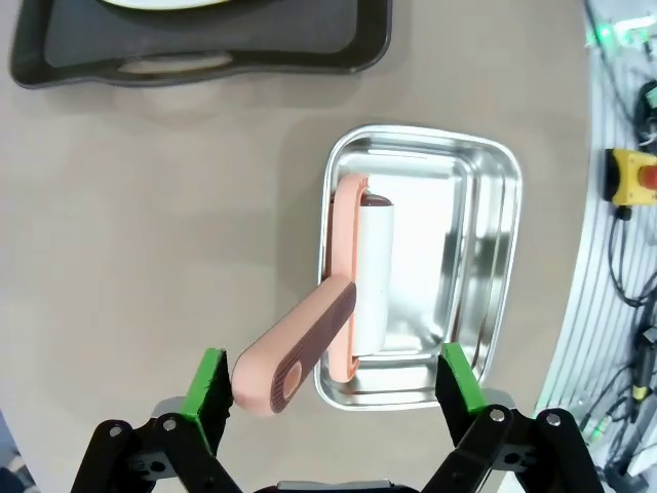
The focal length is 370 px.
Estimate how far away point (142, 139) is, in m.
0.235
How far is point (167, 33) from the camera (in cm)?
21.7
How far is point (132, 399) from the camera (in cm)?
28.1
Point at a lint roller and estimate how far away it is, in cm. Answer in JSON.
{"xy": [270, 370], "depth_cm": 11.6}
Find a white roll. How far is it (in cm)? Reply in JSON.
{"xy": [375, 218], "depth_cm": 21.6}
